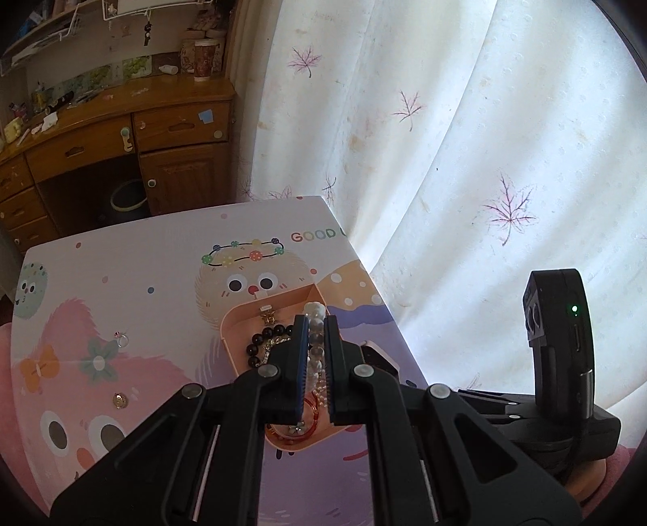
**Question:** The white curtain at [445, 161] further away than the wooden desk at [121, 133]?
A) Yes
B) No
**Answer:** B

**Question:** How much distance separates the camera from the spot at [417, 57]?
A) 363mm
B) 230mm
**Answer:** B

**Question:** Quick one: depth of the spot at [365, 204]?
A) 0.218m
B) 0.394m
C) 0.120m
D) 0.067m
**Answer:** B

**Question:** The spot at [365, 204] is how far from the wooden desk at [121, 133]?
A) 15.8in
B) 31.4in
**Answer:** B

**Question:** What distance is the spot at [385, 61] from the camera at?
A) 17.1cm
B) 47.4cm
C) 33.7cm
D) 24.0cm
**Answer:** D

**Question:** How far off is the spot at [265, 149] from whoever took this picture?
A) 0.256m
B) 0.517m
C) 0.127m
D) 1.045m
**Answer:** B

